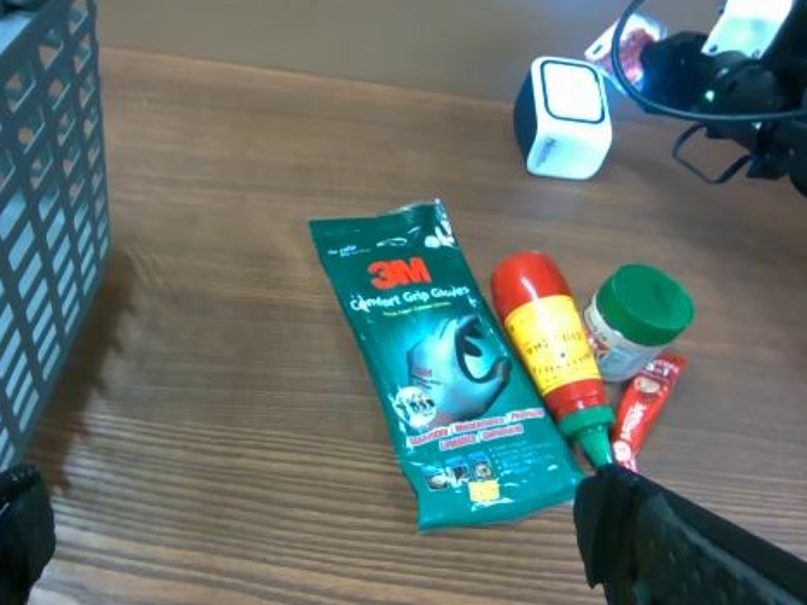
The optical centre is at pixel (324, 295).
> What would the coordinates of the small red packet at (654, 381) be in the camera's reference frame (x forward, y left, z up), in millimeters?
[468, -277, -72]
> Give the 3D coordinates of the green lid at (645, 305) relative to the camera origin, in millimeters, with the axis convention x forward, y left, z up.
[425, -245, -7]
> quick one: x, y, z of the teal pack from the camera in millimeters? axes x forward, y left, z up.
[394, -113, -113]
